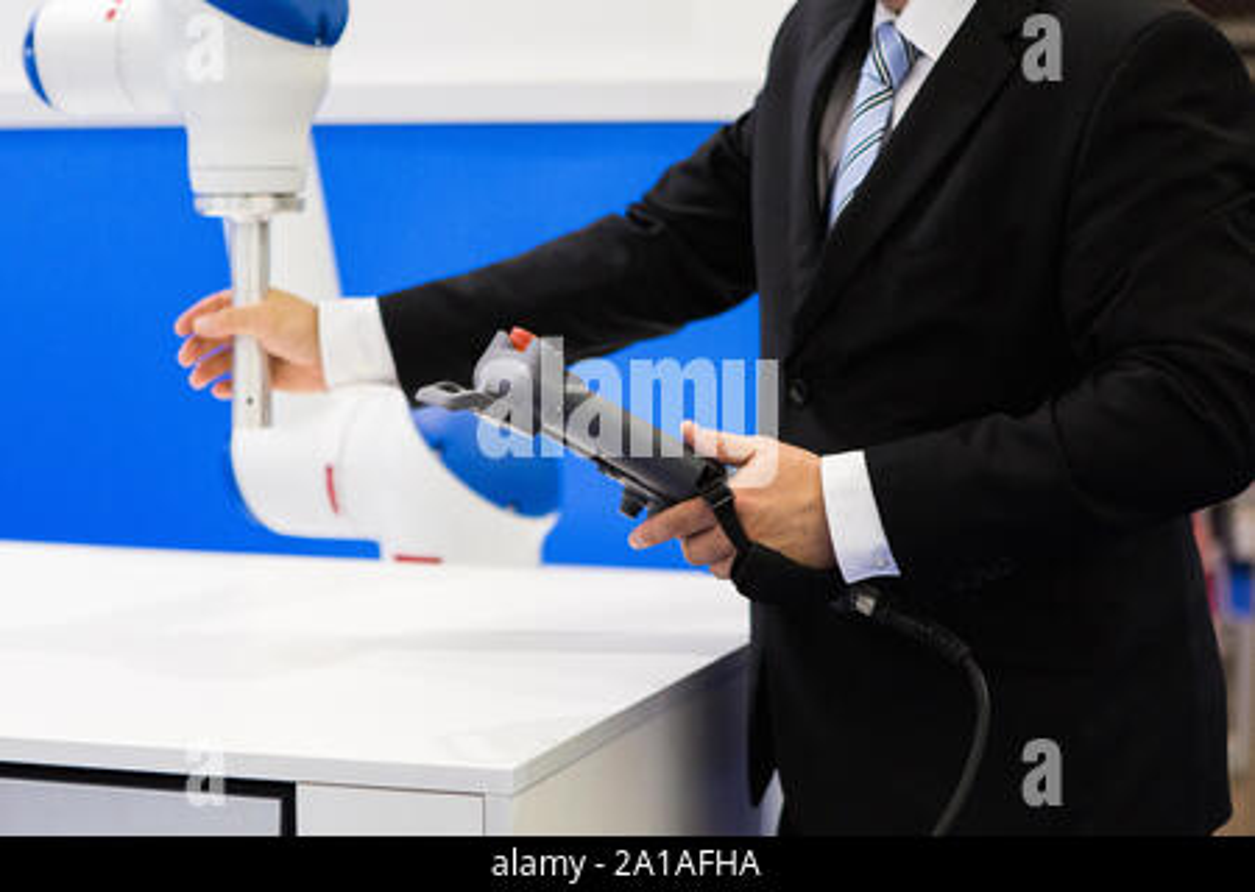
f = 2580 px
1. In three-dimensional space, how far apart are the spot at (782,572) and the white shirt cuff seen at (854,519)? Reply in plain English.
About 0.07 m.
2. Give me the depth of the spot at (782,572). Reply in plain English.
Estimated at 2.04 m.
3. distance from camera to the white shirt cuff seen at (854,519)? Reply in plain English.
2.02 m from the camera.
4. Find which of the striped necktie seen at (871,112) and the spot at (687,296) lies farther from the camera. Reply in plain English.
Looks like the spot at (687,296).
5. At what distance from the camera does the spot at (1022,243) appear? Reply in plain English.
That's 2.02 m.
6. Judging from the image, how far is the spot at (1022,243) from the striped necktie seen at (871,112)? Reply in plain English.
They're about 0.19 m apart.
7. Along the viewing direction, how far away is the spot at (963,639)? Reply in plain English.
The camera is 2.10 m from the spot at (963,639).
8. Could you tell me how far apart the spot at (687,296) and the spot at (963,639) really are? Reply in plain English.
Straight line: 0.52 m.
